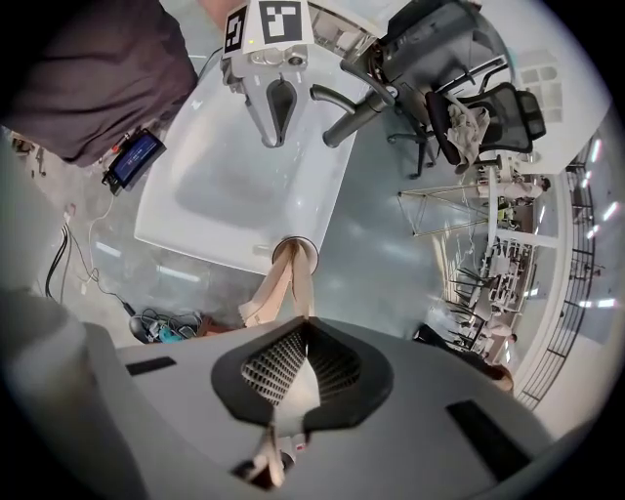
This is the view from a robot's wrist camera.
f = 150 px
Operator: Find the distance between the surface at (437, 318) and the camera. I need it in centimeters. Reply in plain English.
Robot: The distance between the camera and the surface at (437, 318) comes out to 180.3 centimetres.
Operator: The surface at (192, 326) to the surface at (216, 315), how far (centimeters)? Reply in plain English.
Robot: The Euclidean distance from the surface at (192, 326) to the surface at (216, 315) measures 21.9 centimetres.
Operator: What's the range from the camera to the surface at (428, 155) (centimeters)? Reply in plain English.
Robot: From the lens, the surface at (428, 155) is about 107.5 centimetres away.
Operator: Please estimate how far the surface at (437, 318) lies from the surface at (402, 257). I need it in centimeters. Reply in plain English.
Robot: From the surface at (437, 318) to the surface at (402, 257) it is 174.2 centimetres.
